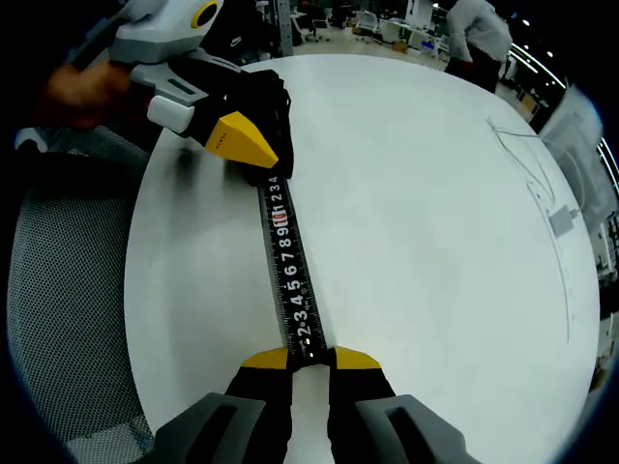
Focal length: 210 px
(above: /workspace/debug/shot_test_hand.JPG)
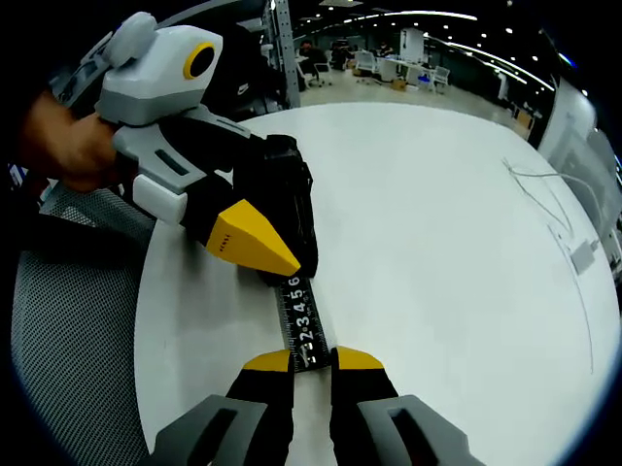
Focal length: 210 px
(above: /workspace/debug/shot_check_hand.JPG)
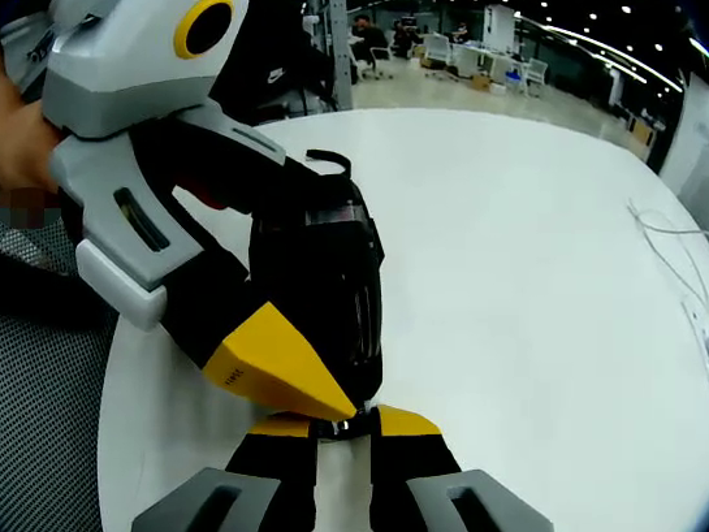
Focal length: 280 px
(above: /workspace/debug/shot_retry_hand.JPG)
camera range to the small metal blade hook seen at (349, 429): 110 mm
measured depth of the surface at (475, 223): 211 mm
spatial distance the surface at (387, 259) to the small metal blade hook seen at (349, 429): 113 mm
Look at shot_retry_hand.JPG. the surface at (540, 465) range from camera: 94 mm
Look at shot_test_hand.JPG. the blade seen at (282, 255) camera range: 124 mm
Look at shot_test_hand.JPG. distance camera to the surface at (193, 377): 113 mm
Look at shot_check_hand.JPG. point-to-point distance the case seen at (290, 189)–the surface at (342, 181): 121 mm
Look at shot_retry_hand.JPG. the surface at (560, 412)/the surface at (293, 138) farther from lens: the surface at (293, 138)
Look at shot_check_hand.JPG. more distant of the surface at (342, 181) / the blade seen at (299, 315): the surface at (342, 181)
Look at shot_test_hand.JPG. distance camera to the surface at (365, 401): 54 mm
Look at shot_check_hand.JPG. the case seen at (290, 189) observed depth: 114 mm
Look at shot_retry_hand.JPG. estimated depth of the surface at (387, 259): 187 mm
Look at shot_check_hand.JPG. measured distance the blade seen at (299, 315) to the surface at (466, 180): 277 mm
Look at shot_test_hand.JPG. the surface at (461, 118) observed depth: 232 mm
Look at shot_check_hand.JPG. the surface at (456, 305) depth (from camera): 132 mm
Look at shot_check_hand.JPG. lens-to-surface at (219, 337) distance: 134 mm
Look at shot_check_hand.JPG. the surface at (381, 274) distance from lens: 154 mm
